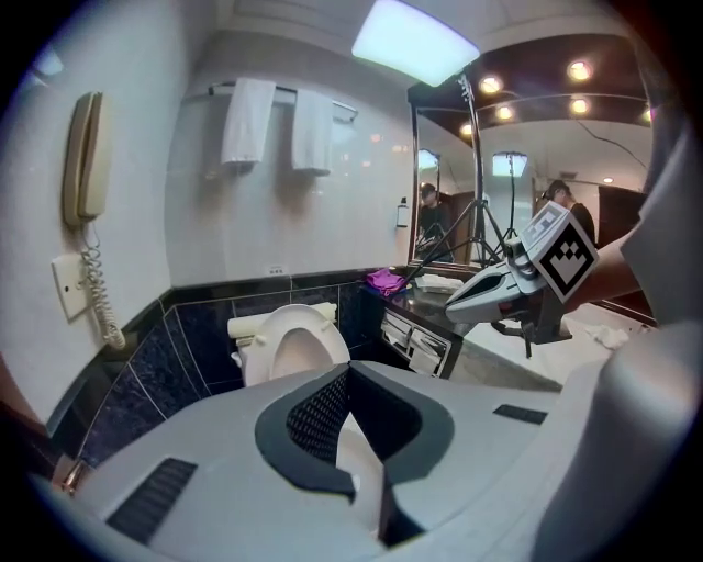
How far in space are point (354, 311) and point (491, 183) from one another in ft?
4.287

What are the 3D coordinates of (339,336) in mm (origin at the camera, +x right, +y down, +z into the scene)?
(-28, 200, 561)

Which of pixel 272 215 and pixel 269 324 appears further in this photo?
pixel 272 215

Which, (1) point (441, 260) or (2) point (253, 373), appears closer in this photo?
(2) point (253, 373)

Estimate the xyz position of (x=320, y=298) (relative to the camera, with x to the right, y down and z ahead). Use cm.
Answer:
(-12.7, 8.5, 74.7)

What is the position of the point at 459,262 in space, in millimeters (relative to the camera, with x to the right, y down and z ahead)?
(691, -102, 917)

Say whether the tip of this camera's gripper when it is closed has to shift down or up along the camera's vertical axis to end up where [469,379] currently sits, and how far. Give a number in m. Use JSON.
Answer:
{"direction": "down", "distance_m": 0.255}

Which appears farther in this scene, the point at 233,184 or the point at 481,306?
the point at 233,184

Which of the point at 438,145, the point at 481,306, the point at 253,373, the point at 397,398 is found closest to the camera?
the point at 397,398

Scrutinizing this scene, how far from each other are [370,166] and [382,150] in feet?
0.430

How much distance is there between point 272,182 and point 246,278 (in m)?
0.368

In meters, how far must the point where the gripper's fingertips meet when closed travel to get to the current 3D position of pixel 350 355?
0.917

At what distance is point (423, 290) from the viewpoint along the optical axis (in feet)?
2.656

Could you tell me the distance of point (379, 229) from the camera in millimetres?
825

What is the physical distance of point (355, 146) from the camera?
64.9 cm

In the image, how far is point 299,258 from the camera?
0.656m

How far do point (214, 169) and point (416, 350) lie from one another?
0.974 metres

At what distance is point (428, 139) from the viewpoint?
32.69 inches

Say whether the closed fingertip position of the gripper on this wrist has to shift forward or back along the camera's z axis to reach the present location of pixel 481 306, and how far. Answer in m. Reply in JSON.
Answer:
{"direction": "forward", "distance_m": 0.053}

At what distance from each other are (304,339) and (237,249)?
396 mm

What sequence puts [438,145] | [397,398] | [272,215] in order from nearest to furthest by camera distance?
1. [397,398]
2. [272,215]
3. [438,145]

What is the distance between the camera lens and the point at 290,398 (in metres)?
0.064

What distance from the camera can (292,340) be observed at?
1.657 feet

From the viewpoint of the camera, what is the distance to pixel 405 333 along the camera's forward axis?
2.018 ft

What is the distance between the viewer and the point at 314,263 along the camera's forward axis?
69.6 cm

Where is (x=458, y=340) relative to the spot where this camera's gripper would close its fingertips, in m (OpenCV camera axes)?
(0.324, 0.132, 0.321)

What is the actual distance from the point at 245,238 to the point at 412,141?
1062mm
